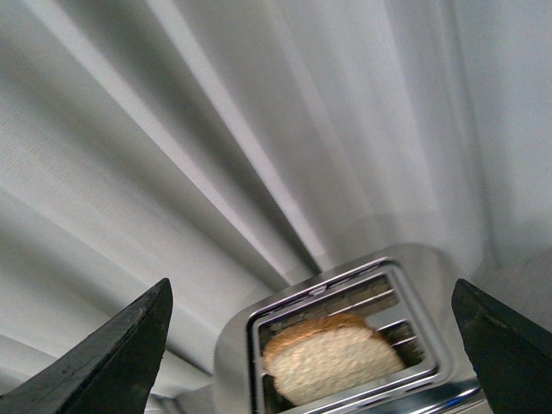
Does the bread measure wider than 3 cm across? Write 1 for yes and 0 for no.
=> 1
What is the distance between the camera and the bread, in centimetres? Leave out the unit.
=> 27.4
